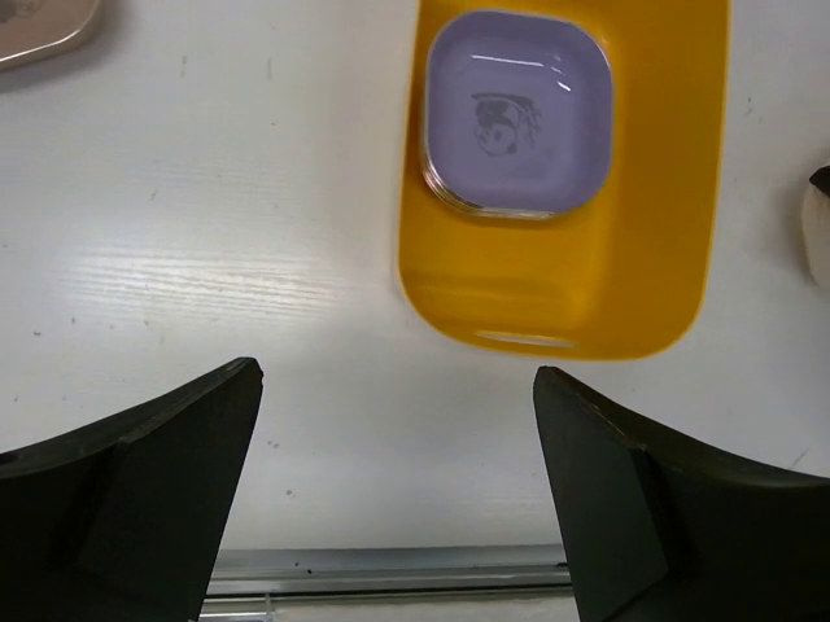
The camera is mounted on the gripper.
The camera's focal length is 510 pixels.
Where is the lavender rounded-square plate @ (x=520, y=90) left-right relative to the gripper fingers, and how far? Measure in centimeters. Right by 8.4 cm
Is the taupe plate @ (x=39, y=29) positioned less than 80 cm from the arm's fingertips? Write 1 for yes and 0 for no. 1
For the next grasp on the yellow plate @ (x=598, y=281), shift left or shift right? Right
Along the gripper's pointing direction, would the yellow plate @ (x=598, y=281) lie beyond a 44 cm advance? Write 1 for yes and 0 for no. 0
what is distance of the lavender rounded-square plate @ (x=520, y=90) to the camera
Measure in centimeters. About 38.8 cm
